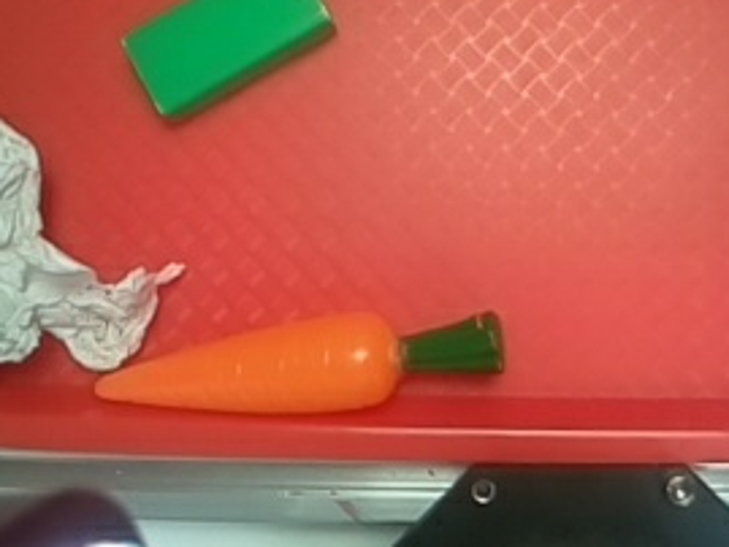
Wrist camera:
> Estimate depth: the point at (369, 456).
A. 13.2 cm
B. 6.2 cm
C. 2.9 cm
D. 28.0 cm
D
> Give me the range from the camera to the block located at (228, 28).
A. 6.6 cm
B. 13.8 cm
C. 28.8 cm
C
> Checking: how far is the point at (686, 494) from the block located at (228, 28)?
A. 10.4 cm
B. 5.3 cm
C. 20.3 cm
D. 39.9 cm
C
